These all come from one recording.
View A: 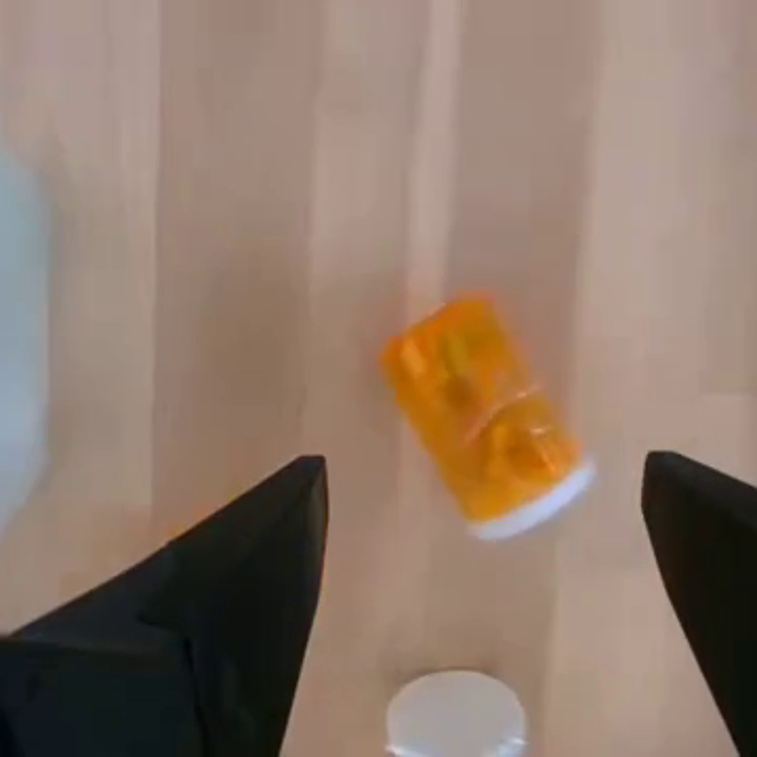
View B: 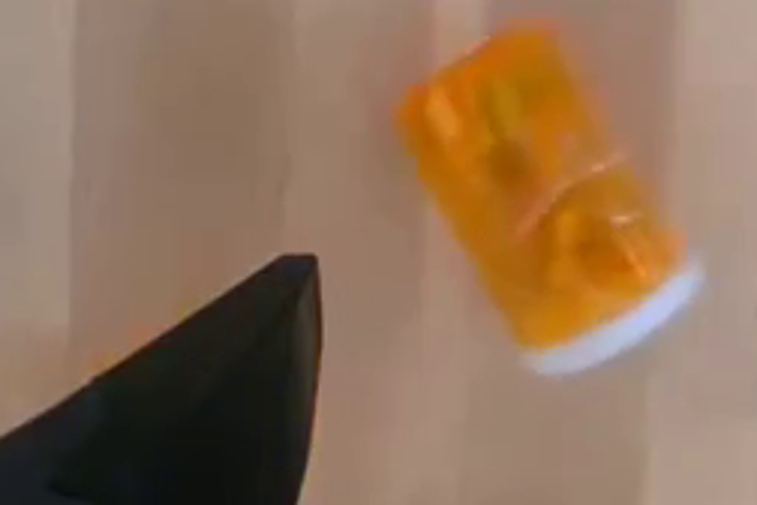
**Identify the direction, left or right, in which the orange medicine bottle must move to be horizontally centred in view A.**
left

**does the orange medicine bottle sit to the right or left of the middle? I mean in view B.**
right

